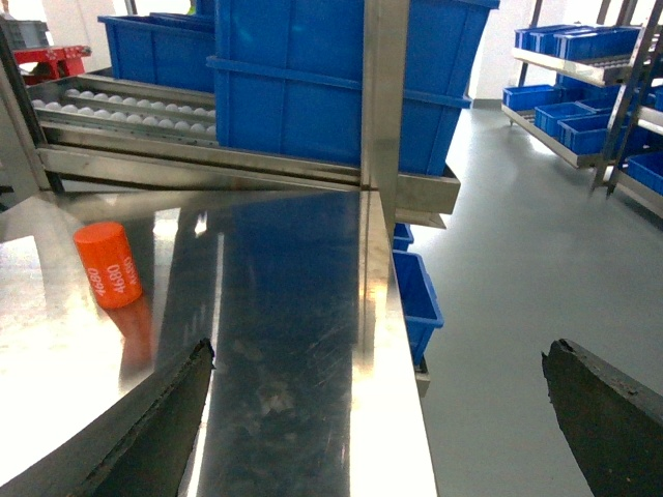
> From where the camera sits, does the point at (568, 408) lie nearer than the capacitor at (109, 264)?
yes
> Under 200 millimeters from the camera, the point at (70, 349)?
no
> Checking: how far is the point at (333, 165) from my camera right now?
79.0 centimeters
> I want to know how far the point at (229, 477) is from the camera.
28.7 centimeters
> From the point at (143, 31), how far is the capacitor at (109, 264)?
97.8 centimeters
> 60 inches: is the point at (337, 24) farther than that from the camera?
no
